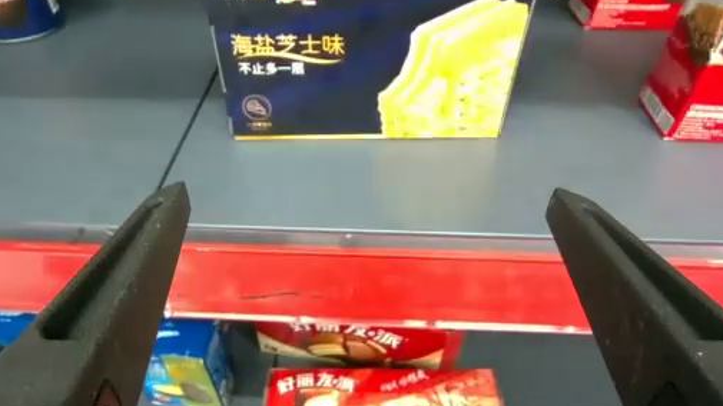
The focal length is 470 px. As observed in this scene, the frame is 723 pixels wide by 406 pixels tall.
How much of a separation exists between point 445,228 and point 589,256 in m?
0.15

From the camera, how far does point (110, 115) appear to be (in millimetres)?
308

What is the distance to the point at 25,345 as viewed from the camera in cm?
7.0

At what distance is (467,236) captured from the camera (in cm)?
25.0

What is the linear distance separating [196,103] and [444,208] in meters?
0.18

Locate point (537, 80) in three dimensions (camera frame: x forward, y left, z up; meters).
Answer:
(0.349, -0.128, 0.089)

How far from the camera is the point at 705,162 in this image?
0.971ft

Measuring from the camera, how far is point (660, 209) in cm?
26.9

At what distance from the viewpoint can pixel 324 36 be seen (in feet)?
0.86

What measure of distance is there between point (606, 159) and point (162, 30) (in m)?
0.36

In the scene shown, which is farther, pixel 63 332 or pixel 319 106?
pixel 319 106

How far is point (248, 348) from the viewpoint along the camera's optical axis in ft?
1.99

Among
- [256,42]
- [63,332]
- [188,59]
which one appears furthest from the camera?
[188,59]

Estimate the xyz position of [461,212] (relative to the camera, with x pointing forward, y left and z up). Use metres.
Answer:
(0.262, -0.055, -0.005)

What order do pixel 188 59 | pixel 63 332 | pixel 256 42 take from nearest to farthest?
1. pixel 63 332
2. pixel 256 42
3. pixel 188 59

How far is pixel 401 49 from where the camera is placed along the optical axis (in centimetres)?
26.9

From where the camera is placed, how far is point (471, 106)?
293 millimetres

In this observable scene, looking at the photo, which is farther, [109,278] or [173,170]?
[173,170]

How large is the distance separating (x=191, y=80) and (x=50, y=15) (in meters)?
0.16

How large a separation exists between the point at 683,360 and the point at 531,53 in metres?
0.34

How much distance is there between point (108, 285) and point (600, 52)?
1.312ft

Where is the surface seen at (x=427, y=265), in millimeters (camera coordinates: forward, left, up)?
(250, -35, -33)

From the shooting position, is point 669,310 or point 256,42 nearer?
point 669,310
